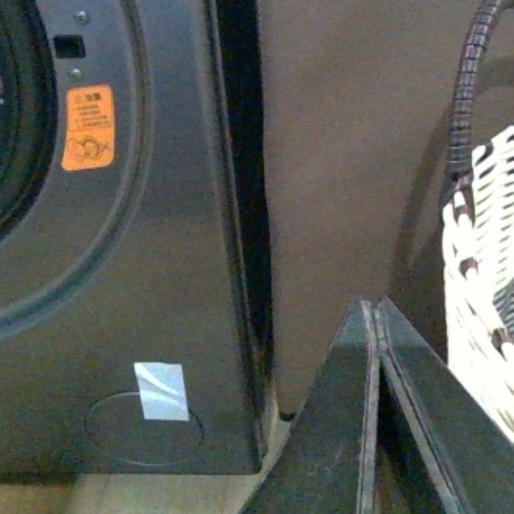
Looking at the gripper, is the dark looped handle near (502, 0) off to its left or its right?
Right.
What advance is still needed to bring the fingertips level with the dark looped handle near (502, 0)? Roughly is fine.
9 in.
